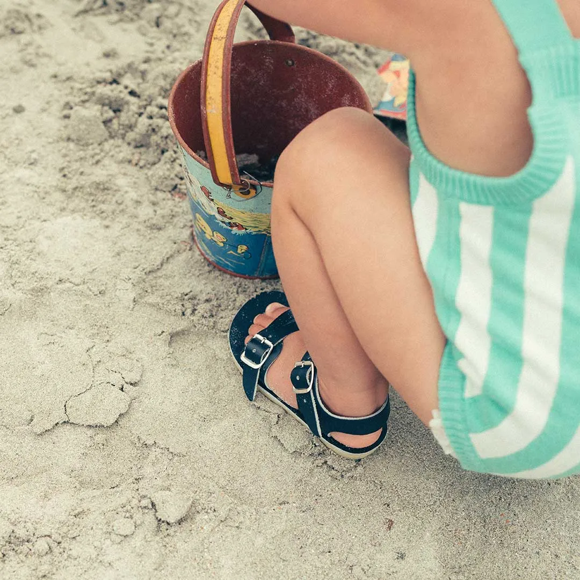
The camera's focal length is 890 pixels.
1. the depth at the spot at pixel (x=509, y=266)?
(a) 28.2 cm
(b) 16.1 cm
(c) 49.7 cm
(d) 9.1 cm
c
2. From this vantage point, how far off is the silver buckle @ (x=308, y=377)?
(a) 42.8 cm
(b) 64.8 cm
b
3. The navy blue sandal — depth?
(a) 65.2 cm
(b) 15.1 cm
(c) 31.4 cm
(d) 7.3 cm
a
